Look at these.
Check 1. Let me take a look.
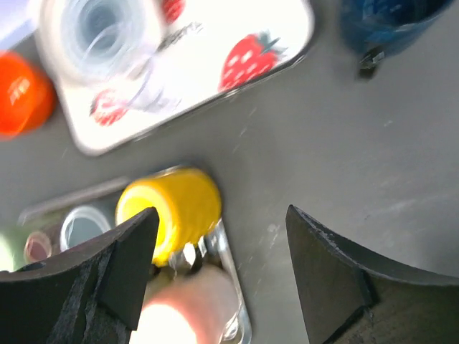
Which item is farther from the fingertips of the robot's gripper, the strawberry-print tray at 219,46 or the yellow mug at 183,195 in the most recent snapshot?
the strawberry-print tray
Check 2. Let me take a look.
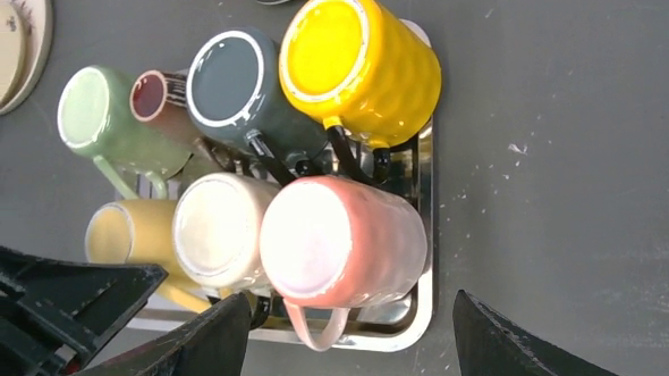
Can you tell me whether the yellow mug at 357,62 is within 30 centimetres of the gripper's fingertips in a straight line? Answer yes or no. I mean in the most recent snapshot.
yes
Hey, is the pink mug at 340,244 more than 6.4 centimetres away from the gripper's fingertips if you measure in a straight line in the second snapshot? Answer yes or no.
yes
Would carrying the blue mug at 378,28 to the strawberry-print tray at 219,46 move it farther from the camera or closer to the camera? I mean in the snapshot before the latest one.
farther
